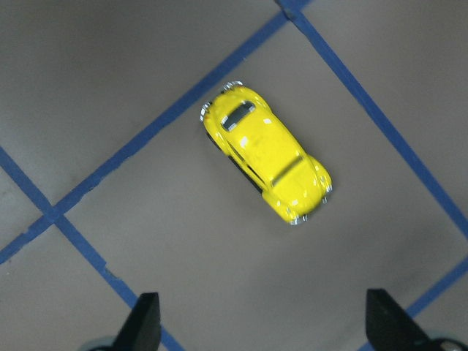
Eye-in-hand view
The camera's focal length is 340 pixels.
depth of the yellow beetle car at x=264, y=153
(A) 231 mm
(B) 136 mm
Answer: (A) 231 mm
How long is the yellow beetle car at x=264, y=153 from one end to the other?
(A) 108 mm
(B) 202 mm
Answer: (A) 108 mm
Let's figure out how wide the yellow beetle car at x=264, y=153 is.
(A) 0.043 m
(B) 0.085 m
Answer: (A) 0.043 m
